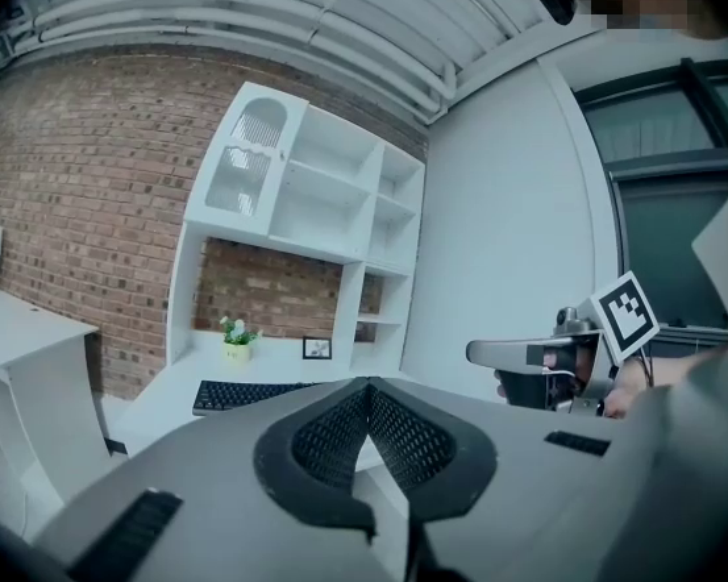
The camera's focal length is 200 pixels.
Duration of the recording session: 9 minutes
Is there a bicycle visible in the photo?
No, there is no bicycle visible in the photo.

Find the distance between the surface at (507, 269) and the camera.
From where the picture was taken, the surface at (507, 269) is about 89.3 centimetres away.

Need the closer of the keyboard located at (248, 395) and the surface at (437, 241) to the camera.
Checking the keyboard located at (248, 395) against the surface at (437, 241), the one with less depth is the keyboard located at (248, 395).

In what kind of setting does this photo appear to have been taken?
An indoor room with white furniture

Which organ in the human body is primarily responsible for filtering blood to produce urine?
The kidney

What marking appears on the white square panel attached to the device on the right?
The panel bears a black-and-white square marker pattern resembling a fiducial code.

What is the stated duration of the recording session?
The stated duration of the recording session is 9 minutes.

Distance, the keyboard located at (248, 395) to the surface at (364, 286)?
The distance from the keyboard located at (248, 395) to the surface at (364, 286) is 86.2 centimetres.

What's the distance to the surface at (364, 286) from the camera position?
The image puts the surface at (364, 286) at a depth of 121.0 centimetres.

